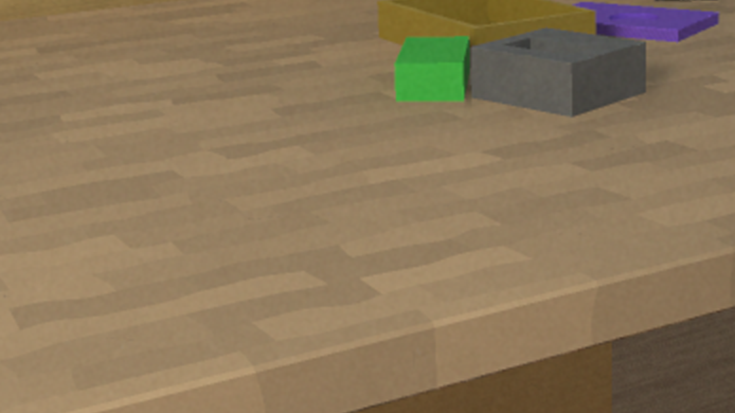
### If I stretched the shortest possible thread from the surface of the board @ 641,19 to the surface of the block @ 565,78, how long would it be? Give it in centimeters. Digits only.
14.2

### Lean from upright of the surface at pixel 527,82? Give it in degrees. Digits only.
0

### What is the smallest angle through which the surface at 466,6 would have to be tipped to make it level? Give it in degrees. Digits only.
90

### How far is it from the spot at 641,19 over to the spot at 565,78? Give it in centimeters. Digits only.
29.1

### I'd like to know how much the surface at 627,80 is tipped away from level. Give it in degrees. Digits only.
90

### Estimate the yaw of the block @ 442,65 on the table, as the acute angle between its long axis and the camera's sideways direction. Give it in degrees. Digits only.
83

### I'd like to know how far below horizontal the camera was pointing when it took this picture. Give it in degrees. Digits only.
18

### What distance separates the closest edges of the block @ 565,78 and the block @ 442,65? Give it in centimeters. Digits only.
0.5

